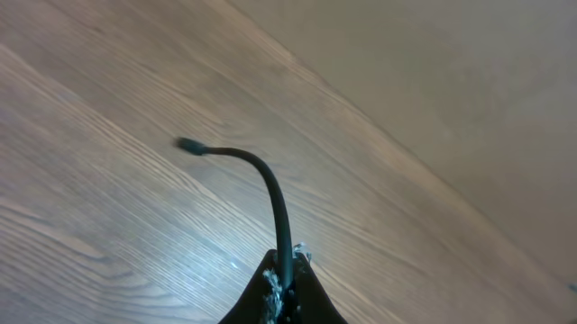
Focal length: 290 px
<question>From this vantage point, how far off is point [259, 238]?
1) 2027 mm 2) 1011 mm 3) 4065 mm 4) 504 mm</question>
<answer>4) 504 mm</answer>
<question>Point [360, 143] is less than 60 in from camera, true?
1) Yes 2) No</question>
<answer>1) Yes</answer>
